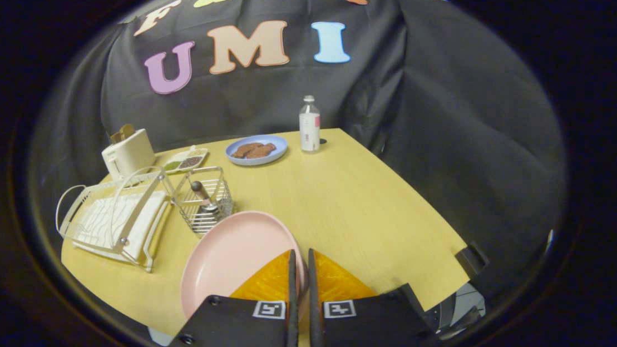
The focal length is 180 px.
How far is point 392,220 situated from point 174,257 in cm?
45.6

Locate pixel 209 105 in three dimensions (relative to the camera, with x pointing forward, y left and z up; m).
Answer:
(0.702, 0.453, 0.370)

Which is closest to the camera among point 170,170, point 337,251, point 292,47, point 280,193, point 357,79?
point 337,251

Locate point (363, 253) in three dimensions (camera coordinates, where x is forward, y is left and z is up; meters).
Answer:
(0.283, -0.098, -0.160)

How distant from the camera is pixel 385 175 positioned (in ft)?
1.631

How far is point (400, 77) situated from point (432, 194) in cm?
69.2

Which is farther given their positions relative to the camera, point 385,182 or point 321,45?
point 321,45

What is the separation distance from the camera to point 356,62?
2.259 ft

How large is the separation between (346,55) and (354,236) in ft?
2.780

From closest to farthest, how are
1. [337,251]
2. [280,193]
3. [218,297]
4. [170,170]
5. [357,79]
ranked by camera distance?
1. [218,297]
2. [337,251]
3. [280,193]
4. [170,170]
5. [357,79]

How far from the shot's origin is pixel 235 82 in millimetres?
668

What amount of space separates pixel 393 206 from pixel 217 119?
0.818m

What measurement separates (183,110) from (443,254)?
1.107 m

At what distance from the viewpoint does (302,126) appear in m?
0.542

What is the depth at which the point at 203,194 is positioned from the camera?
28.6 cm

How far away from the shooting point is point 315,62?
0.675 m

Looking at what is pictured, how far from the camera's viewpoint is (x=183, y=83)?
0.597 meters

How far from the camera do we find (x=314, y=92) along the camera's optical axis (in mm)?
762

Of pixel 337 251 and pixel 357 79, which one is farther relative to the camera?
pixel 357 79

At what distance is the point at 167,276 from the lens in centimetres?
20.3

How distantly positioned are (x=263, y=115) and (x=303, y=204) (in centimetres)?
58.5

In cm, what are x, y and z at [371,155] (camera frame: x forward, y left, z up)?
(58.5, -21.1, 6.9)

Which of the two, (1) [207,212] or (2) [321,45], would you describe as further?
(2) [321,45]
